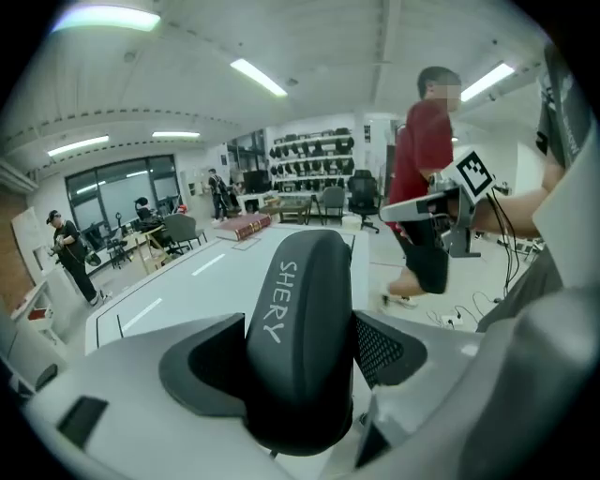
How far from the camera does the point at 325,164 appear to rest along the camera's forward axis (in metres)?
2.854

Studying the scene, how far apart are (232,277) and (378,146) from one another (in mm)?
6104

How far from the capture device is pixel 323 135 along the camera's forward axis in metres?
2.649

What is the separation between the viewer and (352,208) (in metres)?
2.465

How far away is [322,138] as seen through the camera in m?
2.595

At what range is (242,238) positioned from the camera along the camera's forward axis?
20.93 inches

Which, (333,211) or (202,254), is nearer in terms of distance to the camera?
(202,254)

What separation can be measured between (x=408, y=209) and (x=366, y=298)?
0.575ft

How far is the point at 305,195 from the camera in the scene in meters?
3.330

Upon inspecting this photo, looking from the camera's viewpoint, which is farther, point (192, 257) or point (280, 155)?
point (280, 155)

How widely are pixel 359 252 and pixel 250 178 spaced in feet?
9.589

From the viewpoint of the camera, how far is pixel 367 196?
2499mm

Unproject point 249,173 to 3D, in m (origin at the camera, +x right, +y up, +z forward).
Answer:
(-1.026, 1.388, 2.680)

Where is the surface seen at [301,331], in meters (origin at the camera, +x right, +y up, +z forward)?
(0.001, -0.050, 0.070)

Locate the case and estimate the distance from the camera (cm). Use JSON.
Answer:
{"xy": [300, 337], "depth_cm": 6.8}

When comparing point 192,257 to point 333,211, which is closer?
point 192,257

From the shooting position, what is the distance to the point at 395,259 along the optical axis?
5.563ft

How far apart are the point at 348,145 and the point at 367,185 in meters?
0.943
